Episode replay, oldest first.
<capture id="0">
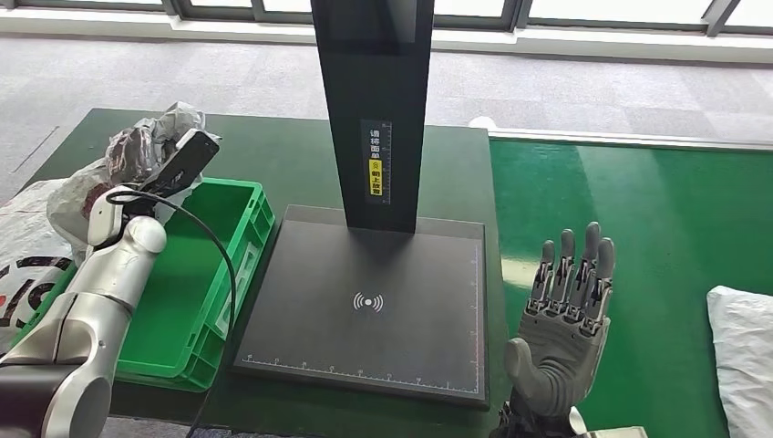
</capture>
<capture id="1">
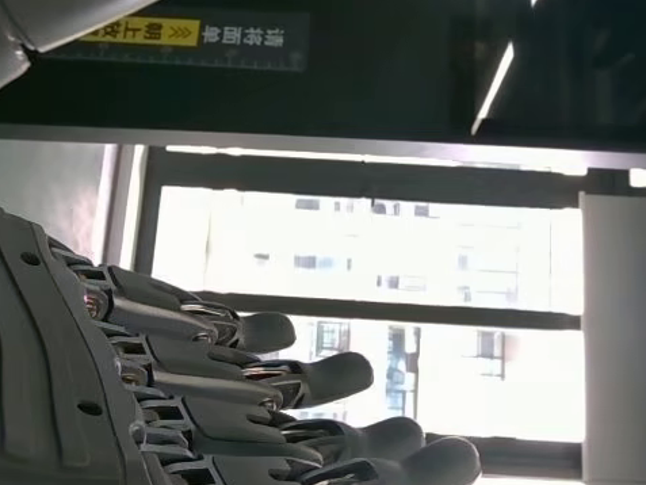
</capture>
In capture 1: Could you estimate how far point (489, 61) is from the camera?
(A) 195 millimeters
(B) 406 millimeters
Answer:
(B)
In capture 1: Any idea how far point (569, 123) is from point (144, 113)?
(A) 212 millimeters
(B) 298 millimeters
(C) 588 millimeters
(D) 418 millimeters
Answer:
(B)
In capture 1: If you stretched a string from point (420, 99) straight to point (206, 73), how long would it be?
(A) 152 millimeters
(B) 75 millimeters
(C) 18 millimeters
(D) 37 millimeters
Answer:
(A)
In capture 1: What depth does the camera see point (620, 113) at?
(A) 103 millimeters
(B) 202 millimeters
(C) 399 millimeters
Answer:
(C)
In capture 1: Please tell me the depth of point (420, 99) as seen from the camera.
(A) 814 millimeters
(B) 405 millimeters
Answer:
(B)
